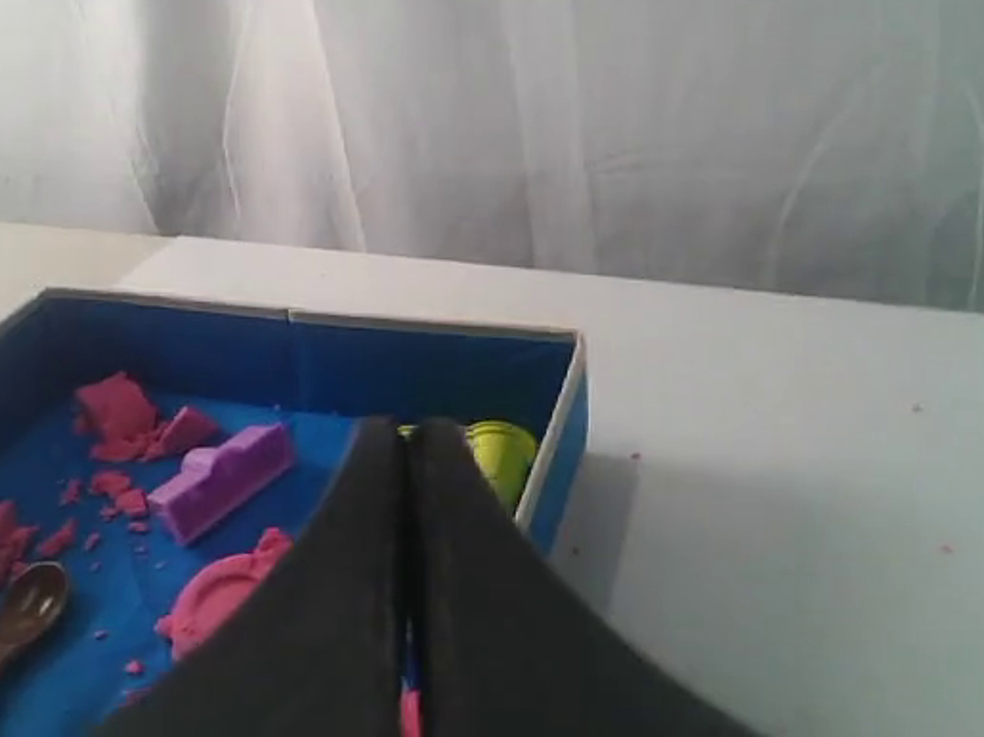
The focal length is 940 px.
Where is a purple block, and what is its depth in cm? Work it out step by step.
Position in the image: (222, 482)
Edges: (162, 519), (285, 426)
Size in the image = sqrt((285 - 162)^2 + (519 - 426)^2) = 154 px
Actual size ≈ 9.9 cm
Distance = focal length * actual size / size in the image = 940 * 9.9 / 154 = 60.4 cm
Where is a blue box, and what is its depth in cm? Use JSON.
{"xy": [436, 346], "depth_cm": 62.8}
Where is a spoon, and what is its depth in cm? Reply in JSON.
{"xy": [21, 619], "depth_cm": 52.1}
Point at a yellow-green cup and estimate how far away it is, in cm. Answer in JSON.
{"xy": [503, 453], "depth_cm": 56.9}
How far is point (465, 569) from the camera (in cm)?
8.1
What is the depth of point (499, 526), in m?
0.09
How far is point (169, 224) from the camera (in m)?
1.18
